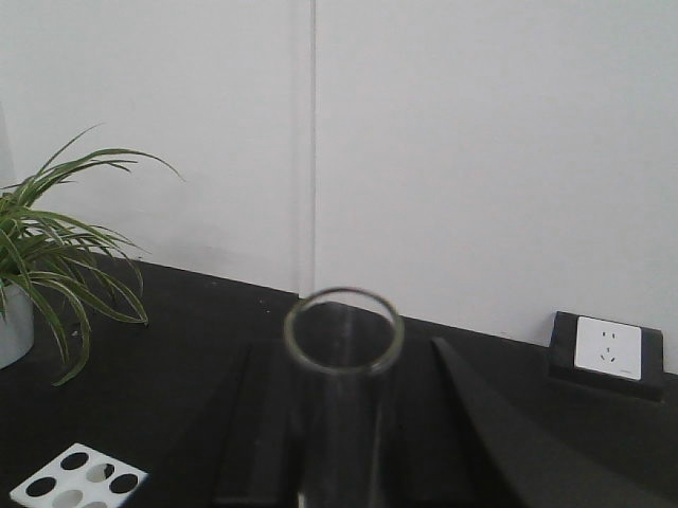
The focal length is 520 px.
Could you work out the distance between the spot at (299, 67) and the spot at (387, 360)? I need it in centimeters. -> 83.3 centimeters
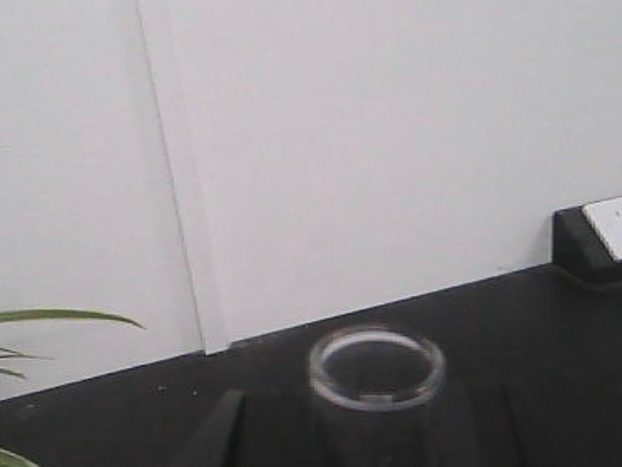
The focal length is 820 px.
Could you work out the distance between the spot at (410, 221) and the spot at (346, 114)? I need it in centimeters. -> 15.0 centimeters
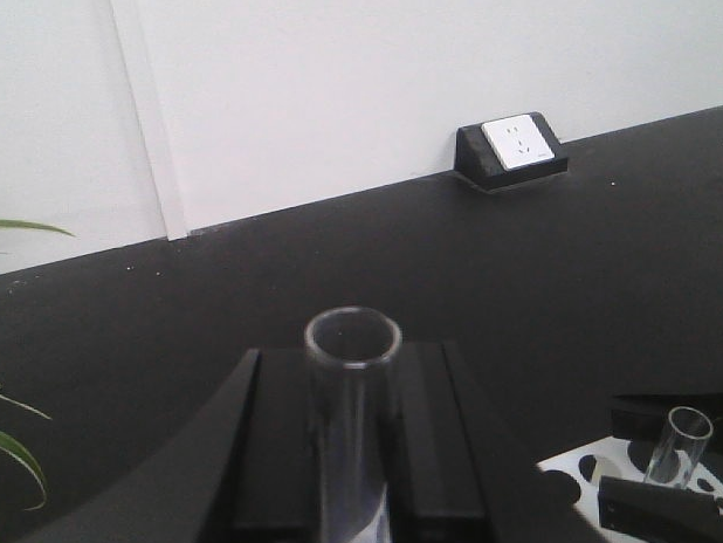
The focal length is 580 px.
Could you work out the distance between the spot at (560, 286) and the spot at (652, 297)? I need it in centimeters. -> 9.1 centimeters
